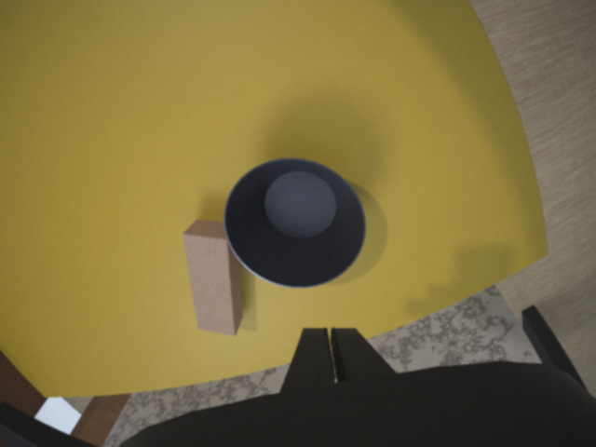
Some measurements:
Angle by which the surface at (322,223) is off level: 1 deg
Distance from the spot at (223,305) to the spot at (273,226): 9.9 cm
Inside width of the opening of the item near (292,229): 10.9 cm
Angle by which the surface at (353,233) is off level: 68 deg
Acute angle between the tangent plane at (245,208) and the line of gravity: 24 deg
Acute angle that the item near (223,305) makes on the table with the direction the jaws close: 88 deg
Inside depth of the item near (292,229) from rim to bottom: 5.0 cm
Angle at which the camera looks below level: 64 deg
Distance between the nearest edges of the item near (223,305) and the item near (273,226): 1.5 cm
